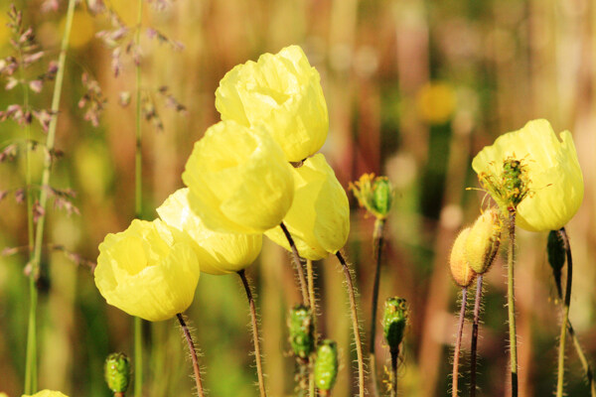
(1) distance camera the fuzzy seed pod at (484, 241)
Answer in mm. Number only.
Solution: 319
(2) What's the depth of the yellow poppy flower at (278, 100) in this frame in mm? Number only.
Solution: 337
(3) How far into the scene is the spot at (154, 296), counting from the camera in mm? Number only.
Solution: 311
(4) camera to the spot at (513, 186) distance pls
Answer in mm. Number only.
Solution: 300
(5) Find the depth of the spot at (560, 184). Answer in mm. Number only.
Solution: 328
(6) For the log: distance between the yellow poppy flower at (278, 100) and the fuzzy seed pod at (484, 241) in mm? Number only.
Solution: 76
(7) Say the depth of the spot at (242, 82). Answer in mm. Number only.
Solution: 333
